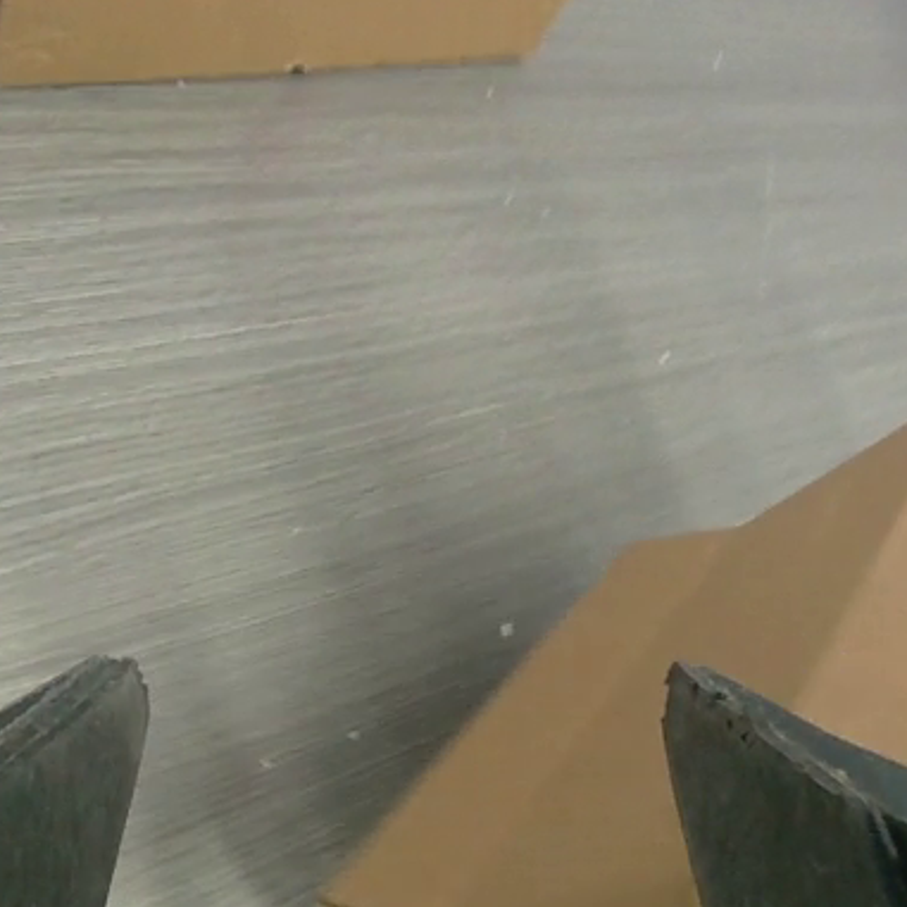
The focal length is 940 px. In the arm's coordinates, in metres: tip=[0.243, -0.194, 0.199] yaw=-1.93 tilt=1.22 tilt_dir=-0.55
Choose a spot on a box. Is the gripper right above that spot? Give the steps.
Box: at (27, 34)
Spot straight below the gripper: (147, 766)
Error right in the picture ≈ -0.068 m
Error up in the picture ≈ 0.235 m
Picture right, in the arm's axes = (cos(yaw), sin(yaw)) = (cos(-1.93), sin(-1.93)) = (-0.352, -0.936)
Picture up, in the arm's axes = (-sin(yaw), cos(yaw)) = (0.936, -0.352)
Move = error right · picture right + error up · picture up = -0.068 · (-0.352, -0.936) + 0.235 · (0.936, -0.352) = (0.244, -0.019) m
New position = tip + move = (0.243, -0.194) + (0.244, -0.019) = (0.487, -0.213) m
Distance to move = √(0.244² + (-0.019)²) = 0.245 m
Lined up (within 0.02 m)? 0.245 ≥ 0.02, so no
